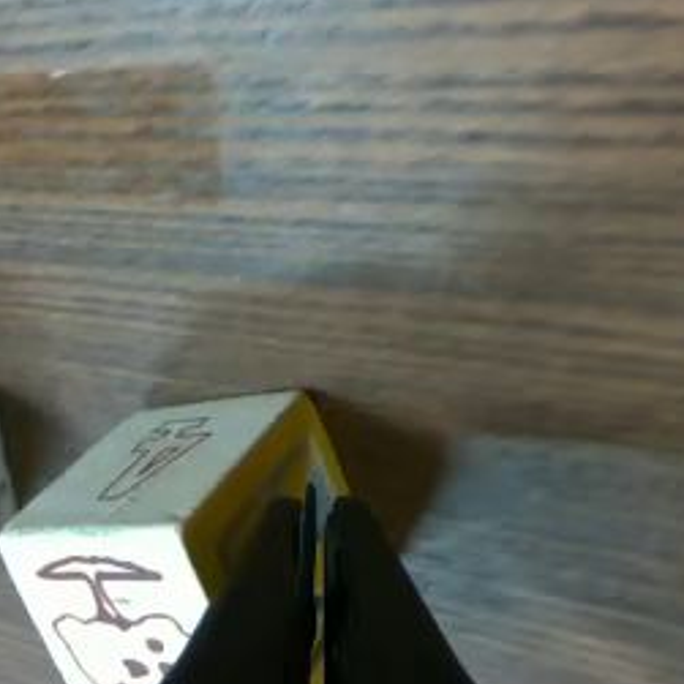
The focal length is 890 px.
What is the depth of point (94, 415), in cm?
13.4
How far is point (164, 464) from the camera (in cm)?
10.4
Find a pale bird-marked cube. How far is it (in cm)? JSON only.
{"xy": [123, 540], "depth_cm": 9.2}
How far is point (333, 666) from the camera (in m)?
0.077
